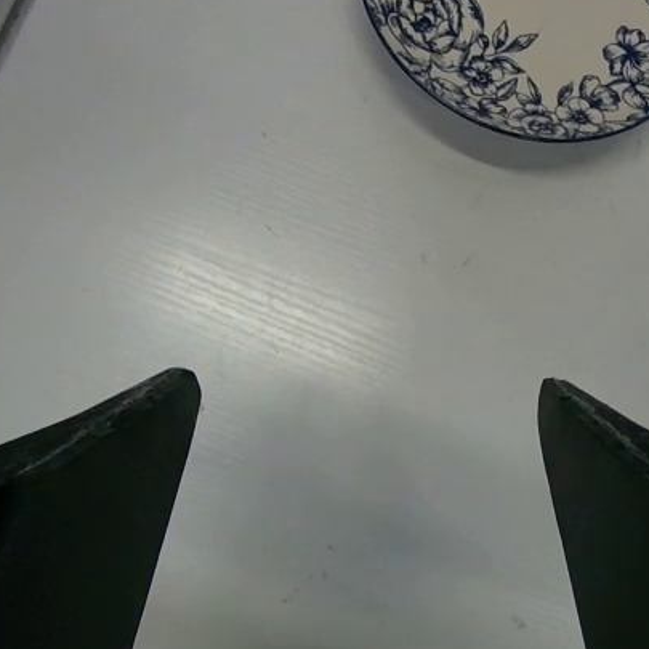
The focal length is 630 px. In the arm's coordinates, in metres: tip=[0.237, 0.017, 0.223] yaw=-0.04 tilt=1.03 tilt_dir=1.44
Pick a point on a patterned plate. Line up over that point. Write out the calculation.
Patterned plate: pixel (601, 12)
Where the gripper would land: (325, 399)
Error right in the image ~ 0.159 m
Error up in the image ~ 0.232 m
Image right, in the arm's axes = (cos(yaw), sin(yaw)) = (cos(-0.04), sin(-0.04)) = (0.999, -0.040)
Image up, in the arm's axes = (-sin(yaw), cos(yaw)) = (0.040, 0.999)
Move = error right * image right + error up * image up = 0.159 * (0.999, -0.040) + 0.232 * (0.040, 0.999) = (0.168, 0.225) m
New position = tip + move = (0.237, 0.017) + (0.168, 0.225) = (0.405, 0.242) m
Length of the move = sqrt(0.168**2 + 0.225**2) = 0.281 m
Lined up before moving (within 0.02 m)? 0.281 >= 0.02, so no
